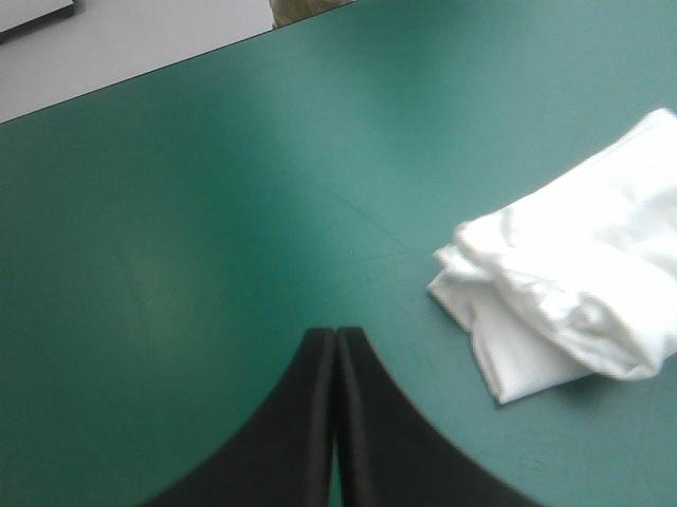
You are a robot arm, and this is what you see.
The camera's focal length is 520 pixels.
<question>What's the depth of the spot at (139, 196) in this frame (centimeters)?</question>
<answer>52.3cm</answer>
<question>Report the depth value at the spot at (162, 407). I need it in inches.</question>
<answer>16.6in</answer>
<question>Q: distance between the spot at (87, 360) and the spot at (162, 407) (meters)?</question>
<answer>0.085m</answer>
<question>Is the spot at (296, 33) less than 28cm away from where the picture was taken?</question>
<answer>no</answer>
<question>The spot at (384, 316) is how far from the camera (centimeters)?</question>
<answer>42.0cm</answer>
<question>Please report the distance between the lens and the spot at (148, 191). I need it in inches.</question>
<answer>20.6in</answer>
